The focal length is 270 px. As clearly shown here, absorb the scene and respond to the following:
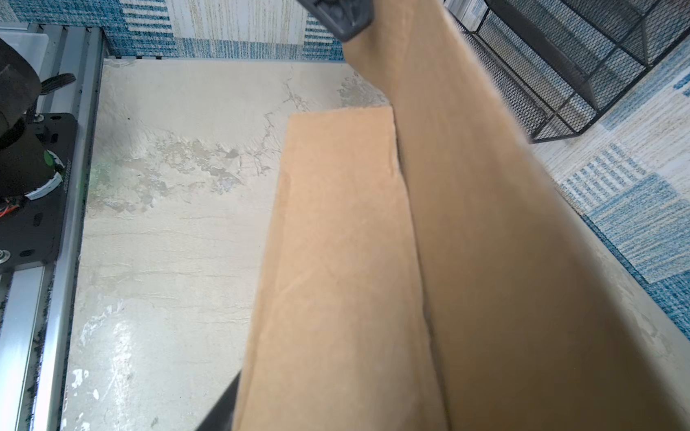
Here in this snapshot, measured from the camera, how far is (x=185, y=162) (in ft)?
1.17

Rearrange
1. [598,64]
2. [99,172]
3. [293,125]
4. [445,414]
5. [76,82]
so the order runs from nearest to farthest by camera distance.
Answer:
[445,414]
[293,125]
[99,172]
[76,82]
[598,64]

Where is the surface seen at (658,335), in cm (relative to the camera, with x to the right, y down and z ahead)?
(43.3, 15.5, 39.1)

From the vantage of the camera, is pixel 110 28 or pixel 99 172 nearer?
pixel 99 172

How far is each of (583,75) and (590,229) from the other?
0.25m

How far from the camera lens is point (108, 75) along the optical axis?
0.40m

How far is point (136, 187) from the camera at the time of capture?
321 millimetres

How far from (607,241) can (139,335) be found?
69.2cm

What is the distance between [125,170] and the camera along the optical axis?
0.33m

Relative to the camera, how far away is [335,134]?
0.11 m

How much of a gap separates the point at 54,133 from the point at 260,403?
0.44m

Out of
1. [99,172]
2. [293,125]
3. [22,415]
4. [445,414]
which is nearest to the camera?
[445,414]

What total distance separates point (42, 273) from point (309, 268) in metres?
0.33

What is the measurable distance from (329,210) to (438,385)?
51 millimetres

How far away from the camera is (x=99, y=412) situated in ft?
0.71

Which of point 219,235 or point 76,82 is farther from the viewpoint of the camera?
point 76,82

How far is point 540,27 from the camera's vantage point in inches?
20.52

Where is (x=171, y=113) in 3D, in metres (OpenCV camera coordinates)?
(-0.254, -0.140, 0.395)

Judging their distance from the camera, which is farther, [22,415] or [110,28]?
[110,28]

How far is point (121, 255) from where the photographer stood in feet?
0.92

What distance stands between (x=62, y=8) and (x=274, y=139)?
1.309 feet

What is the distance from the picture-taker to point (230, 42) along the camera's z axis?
1.800 ft

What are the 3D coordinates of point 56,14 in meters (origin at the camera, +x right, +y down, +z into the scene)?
(-0.465, -0.304, 0.427)
